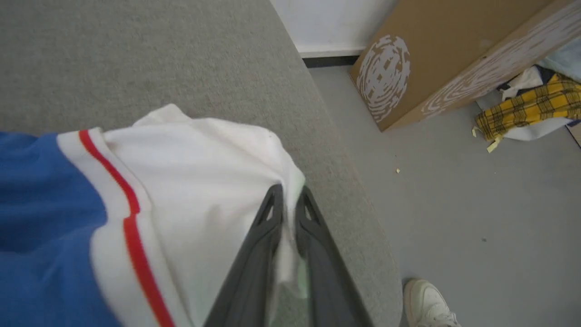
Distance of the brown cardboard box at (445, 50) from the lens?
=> About 478 millimeters.
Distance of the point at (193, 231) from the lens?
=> About 121 millimeters.
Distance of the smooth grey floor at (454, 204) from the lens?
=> About 700 millimeters.
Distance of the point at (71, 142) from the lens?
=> About 115 millimeters.
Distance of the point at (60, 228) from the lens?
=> About 107 millimeters.
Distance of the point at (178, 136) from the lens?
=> About 130 millimeters.
